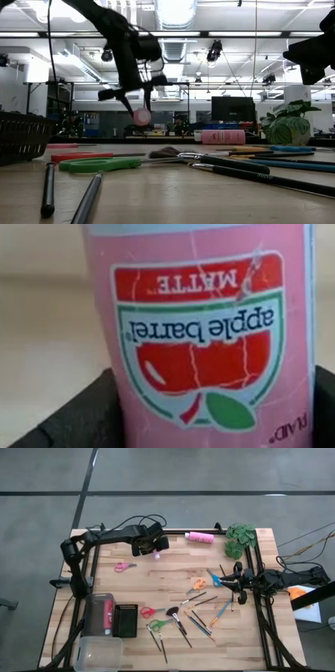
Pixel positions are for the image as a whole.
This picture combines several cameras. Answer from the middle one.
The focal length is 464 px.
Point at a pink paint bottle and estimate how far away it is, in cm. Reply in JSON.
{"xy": [198, 258], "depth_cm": 7.0}
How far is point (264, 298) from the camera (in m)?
0.07
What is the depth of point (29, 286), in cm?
16.8
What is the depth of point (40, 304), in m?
0.17
